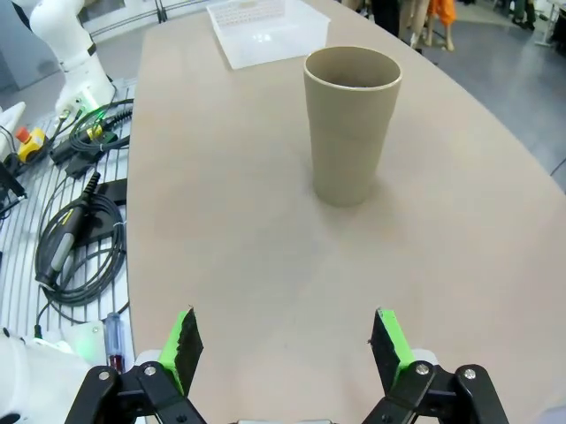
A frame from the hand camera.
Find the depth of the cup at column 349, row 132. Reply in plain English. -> The distance between the lens and the cup at column 349, row 132 is 25.9 cm.
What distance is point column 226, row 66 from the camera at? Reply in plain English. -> Relative to the camera, point column 226, row 66 sits at a depth of 57.2 cm.
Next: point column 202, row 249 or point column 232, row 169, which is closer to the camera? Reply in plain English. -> Of point column 202, row 249 and point column 232, row 169, the camera is closer to point column 202, row 249.
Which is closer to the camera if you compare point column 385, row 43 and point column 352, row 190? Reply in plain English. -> Checking point column 385, row 43 against point column 352, row 190, the one with less depth is point column 352, row 190.
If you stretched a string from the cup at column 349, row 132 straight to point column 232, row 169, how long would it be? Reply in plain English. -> The distance separating the cup at column 349, row 132 and point column 232, row 169 is roughly 18.7 cm.
